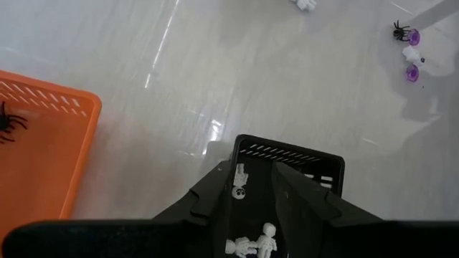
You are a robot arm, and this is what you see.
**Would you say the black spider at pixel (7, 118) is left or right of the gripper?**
Left!

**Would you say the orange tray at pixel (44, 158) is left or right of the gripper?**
Left!

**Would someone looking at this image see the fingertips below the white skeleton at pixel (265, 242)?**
No.

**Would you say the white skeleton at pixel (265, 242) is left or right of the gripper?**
Right!

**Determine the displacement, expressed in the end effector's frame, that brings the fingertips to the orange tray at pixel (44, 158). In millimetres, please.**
The fingertips will meet the orange tray at pixel (44, 158) after a gripper-frame move of 164 mm to the left, 30 mm down and 72 mm forward.

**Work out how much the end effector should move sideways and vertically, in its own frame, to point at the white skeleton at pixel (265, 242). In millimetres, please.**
Move the gripper 24 mm to the right and 129 mm down.

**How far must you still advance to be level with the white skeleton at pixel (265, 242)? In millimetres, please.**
Around 83 mm to go.

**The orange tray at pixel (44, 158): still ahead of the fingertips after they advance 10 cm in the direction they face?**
No.

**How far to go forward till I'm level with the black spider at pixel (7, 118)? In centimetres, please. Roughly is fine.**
Approximately 8 cm.

